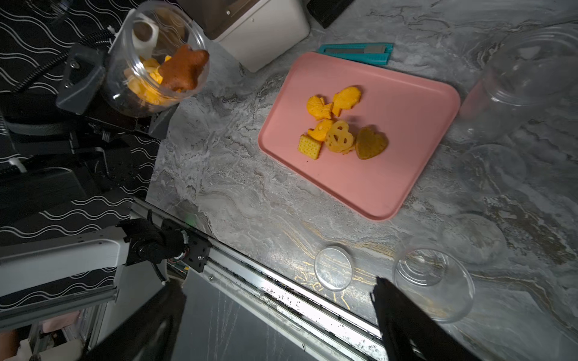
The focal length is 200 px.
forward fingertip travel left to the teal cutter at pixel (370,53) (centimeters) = 36
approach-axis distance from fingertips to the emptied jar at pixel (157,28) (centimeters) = 13
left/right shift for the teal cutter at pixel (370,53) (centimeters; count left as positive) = -16
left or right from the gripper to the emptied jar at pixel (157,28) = left
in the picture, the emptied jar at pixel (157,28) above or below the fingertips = above
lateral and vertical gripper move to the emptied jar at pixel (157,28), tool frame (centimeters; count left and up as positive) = 10, 12
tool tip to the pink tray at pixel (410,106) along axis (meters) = 0.28
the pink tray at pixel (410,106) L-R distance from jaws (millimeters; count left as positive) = -208
